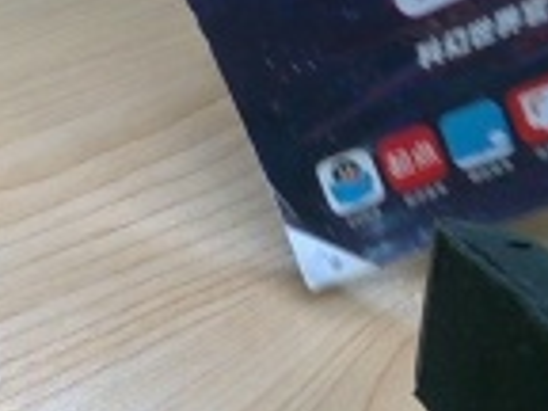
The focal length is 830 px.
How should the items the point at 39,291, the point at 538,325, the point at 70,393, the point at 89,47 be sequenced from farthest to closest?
the point at 89,47 > the point at 39,291 > the point at 70,393 > the point at 538,325

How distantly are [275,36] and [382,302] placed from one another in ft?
0.24

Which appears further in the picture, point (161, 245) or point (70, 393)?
point (161, 245)

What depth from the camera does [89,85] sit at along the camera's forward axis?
0.27 m

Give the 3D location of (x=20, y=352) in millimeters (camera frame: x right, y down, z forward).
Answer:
(-59, 34, 186)

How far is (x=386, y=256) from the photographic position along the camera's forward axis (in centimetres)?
20.5

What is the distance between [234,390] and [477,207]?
0.230ft

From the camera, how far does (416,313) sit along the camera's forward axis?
21.6 centimetres

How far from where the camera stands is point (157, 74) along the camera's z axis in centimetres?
27.6

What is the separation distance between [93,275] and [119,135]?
5.8 cm

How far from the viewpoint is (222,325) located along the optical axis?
202mm

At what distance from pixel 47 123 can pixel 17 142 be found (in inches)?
0.52

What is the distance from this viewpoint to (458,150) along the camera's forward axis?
0.648 feet

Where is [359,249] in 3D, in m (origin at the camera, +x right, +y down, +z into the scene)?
(0.020, 0.011, 0.205)

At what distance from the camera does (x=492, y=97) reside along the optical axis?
0.19 metres

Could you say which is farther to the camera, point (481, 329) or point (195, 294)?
point (195, 294)

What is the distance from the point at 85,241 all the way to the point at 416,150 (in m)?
0.09

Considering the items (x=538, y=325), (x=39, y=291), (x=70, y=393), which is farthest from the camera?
(x=39, y=291)

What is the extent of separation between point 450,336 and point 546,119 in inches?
4.44

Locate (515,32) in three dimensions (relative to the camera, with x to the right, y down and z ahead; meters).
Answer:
(0.051, -0.037, 0.190)

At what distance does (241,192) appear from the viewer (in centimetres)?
23.8

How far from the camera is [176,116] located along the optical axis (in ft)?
0.85

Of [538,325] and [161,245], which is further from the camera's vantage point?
[161,245]
